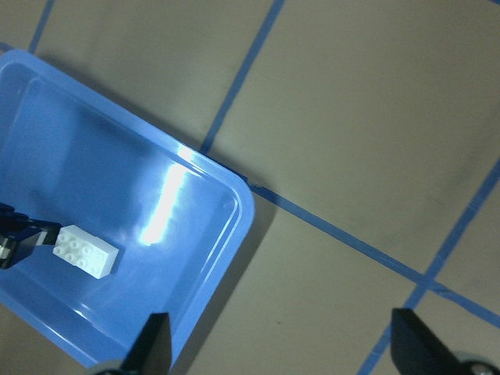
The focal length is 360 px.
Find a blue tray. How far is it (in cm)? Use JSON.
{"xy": [86, 164], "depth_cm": 40.4}
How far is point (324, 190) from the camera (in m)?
0.34
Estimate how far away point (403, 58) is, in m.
0.32
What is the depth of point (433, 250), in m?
0.32
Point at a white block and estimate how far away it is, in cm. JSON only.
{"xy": [83, 250], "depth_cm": 38.8}
